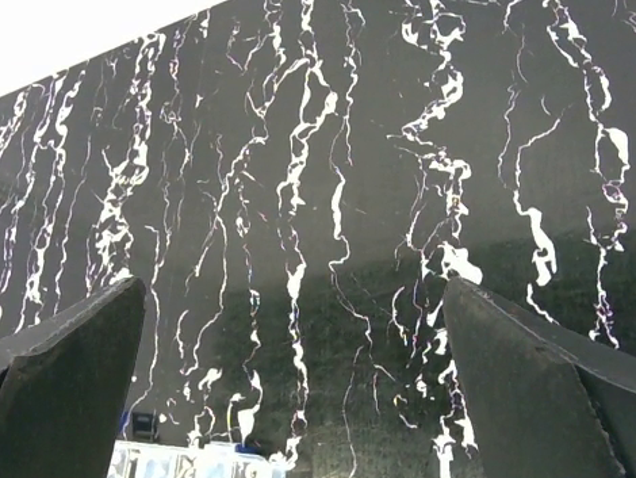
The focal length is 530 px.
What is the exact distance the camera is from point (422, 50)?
17.26 inches

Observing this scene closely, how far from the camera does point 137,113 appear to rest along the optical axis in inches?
22.96

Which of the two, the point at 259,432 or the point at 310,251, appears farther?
the point at 310,251

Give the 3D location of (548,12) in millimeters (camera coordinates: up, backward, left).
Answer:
(171, -400, -175)

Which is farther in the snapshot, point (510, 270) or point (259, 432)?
point (259, 432)

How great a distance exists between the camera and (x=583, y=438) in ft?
0.265

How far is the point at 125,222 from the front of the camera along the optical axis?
1.729 feet

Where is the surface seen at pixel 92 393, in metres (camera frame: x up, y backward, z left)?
(-0.033, -0.112, 0.048)

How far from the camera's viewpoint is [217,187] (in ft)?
1.597

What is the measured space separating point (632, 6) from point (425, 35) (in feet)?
0.488

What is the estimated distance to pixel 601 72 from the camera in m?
0.365

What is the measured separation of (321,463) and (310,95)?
0.997ft

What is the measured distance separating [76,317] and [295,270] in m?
0.311

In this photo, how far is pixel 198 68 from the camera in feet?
1.845

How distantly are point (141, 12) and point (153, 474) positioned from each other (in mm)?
494

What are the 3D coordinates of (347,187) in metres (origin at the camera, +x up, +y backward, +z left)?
(0.041, -0.424, -0.023)

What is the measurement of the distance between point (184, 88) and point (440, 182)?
31.3 cm

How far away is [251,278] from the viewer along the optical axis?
0.434m

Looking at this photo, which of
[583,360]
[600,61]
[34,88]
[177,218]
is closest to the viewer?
[583,360]

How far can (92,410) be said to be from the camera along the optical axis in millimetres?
112

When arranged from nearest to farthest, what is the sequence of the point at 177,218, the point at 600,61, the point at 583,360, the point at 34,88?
the point at 583,360 < the point at 600,61 < the point at 177,218 < the point at 34,88

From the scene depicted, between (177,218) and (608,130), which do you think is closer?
(608,130)

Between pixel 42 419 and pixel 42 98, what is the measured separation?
0.715 metres
